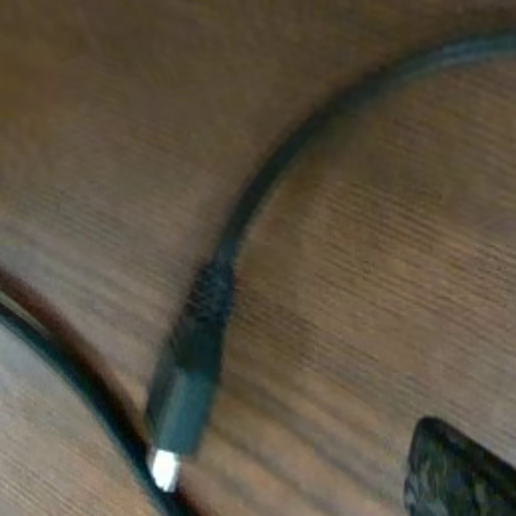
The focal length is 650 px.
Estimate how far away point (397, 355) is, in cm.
14.6
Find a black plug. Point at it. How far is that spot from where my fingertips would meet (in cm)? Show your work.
Where the fingertips would meet: at (180, 456), depth ≈ 9.5 cm
Black plug: at (184, 381), depth ≈ 14.5 cm
Forward = object depth - fingertip depth = 14.5 - 9.5 = 5.0 cm
Right of the fingertips ≈ 0.1 cm
Down from the fingertips ≈ 0.2 cm
Straight-line distance = √(forward² + right² + down²) = √(5.0² + 0.1² + 0.2²) = 5.0 cm
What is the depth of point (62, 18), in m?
0.171
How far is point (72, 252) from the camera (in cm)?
17.3
